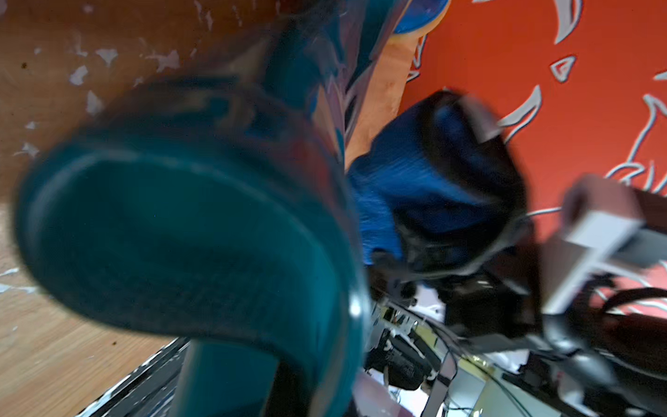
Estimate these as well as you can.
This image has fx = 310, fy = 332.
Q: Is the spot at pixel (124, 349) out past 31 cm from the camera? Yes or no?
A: no
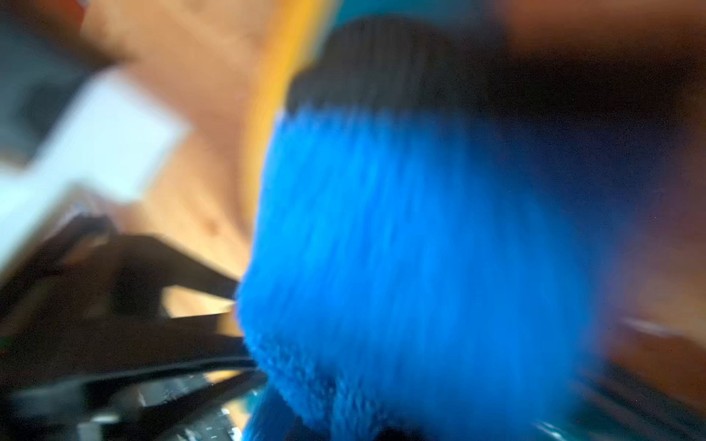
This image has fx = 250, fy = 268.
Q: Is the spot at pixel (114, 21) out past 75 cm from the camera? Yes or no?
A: no
